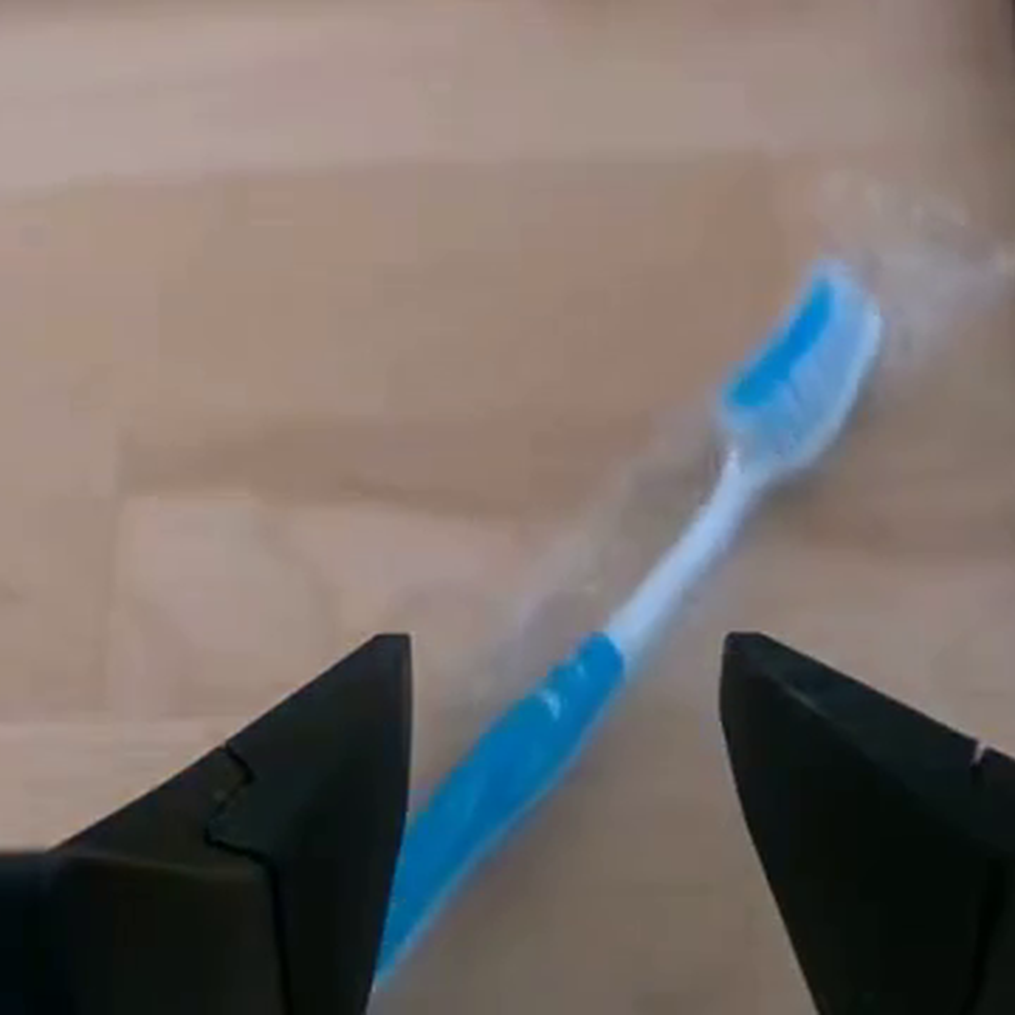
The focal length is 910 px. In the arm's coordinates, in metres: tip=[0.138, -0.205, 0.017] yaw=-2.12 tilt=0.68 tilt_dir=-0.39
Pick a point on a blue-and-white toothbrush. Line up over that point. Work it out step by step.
Blue-and-white toothbrush: pixel (658, 604)
Where the gripper would land: (570, 689)
Offset right in the image ~ 0.013 m
Offset up in the image ~ 0.013 m
Image right, in the arm's axes = (cos(yaw), sin(yaw)) = (cos(-2.12), sin(-2.12)) = (-0.522, -0.853)
Image up, in the arm's axes = (-sin(yaw), cos(yaw)) = (0.853, -0.522)
Move = offset right * image right + offset up * image up = 0.013 * (-0.522, -0.853) + 0.013 * (0.853, -0.522) = (0.004, -0.018) m
Goal = tip + move = (0.138, -0.205) + (0.004, -0.018) = (0.142, -0.223) m
Length of the move = sqrt(0.004**2 + (-0.018)**2) = 0.018 m
Lined up before moving (within 0.02 m)? 0.018 < 0.02, so yes
